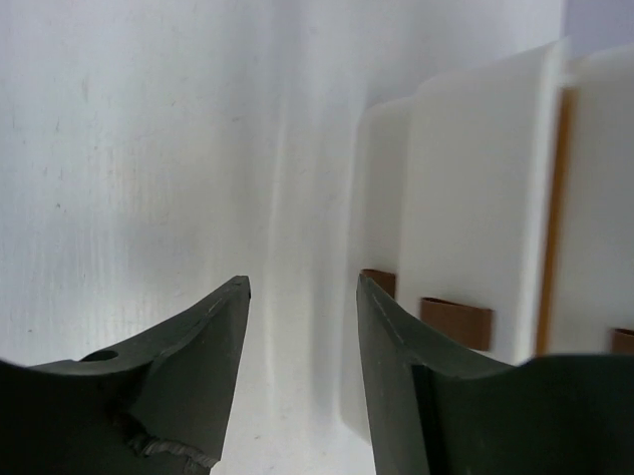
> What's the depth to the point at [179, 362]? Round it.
3 inches
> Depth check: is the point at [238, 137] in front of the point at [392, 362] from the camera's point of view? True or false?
false
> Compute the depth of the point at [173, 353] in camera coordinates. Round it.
3 inches
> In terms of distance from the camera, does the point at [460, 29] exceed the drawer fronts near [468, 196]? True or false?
true
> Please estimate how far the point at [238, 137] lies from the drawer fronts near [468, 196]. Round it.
6 inches
